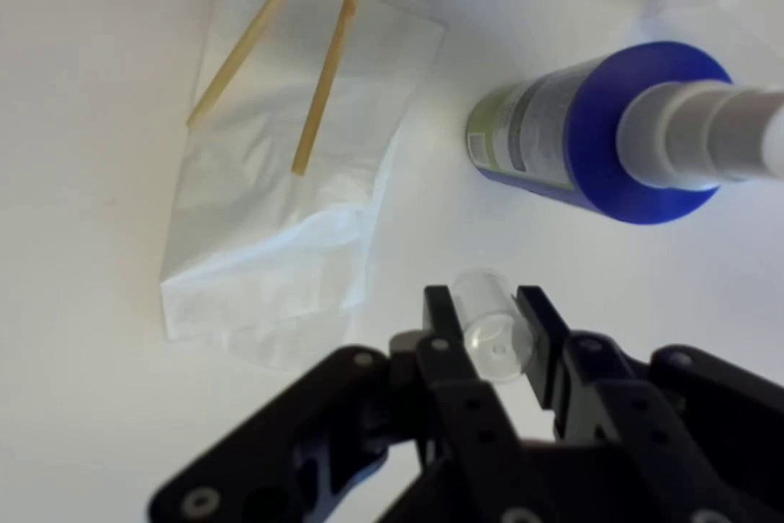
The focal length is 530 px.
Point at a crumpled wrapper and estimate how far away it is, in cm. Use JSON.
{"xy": [265, 232], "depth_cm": 27.7}
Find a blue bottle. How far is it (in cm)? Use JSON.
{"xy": [599, 146], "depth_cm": 15.8}
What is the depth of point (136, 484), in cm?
31.3
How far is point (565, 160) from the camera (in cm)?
16.4
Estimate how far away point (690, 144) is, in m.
0.13
